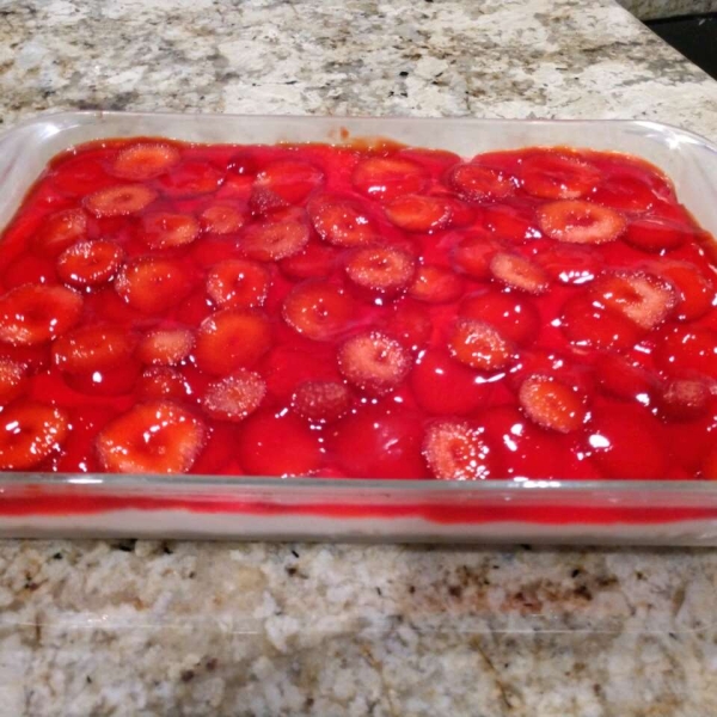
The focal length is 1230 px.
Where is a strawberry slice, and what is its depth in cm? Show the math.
Pixel: (151, 440)
Endpoints: (97, 448), (204, 431)
Size in pixels = sqrt((204 - 97)^2 + (448 - 431)^2) = 108 px
Real size: about 4.2 cm
Depth = focal length * real size / size in pixels = 1230 * 4.2 / 108 = 47.8 cm
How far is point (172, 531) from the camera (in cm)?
46.9
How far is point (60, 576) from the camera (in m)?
0.47
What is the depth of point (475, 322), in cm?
52.0
